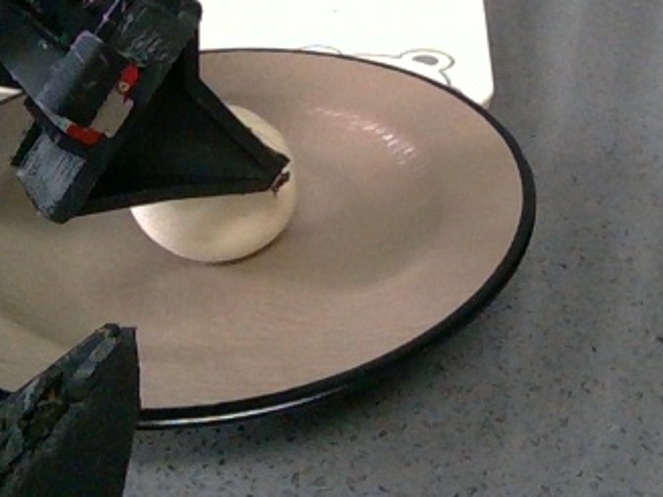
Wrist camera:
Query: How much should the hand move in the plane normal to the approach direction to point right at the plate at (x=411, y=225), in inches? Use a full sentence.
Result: The alignment correction needed for the plate at (x=411, y=225) in the gripper frame is 0.1 inches to the right and 3.8 inches down.
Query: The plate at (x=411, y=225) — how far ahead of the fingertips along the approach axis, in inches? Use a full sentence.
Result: Along the gripper's pointing direction, the plate at (x=411, y=225) lies ahead of the fingertips by 6.7 inches.
